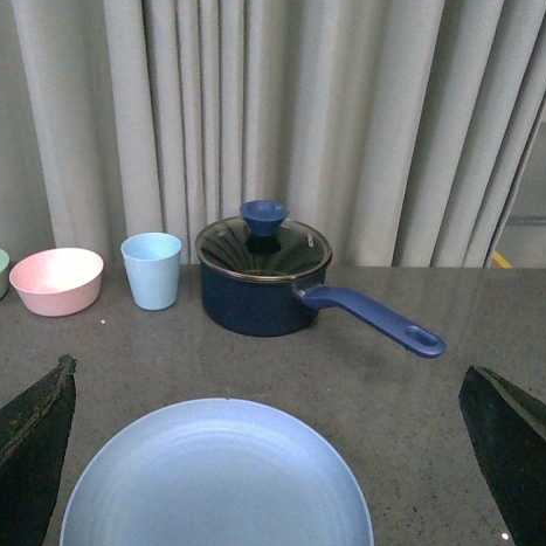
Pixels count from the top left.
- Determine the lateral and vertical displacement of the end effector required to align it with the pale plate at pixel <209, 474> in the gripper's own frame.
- 21 mm left / 276 mm down
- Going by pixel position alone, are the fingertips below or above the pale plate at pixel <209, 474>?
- above
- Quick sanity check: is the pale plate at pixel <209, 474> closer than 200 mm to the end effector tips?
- no
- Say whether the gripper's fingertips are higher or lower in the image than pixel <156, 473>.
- higher
